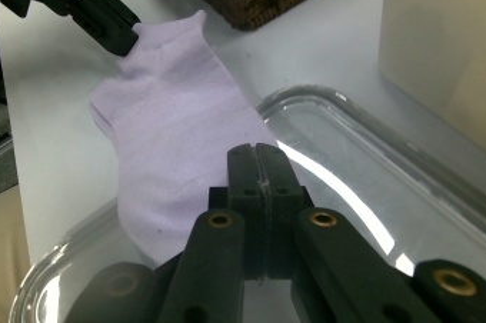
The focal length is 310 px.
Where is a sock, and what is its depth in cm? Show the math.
Pixel: (175, 115)
Opposite edges: (119, 160), (241, 93)
Span in pixels = √((241 - 119)² + (160 - 93)²) = 139 px
True span ≈ 8.0 cm
Depth = focal length × true span / span in pixels = 310 × 8.0 / 139 = 17.8 cm
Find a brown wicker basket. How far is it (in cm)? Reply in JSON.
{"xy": [249, 2], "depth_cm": 20.2}
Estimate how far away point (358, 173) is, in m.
0.146
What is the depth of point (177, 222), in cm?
13.7
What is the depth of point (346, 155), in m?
0.153
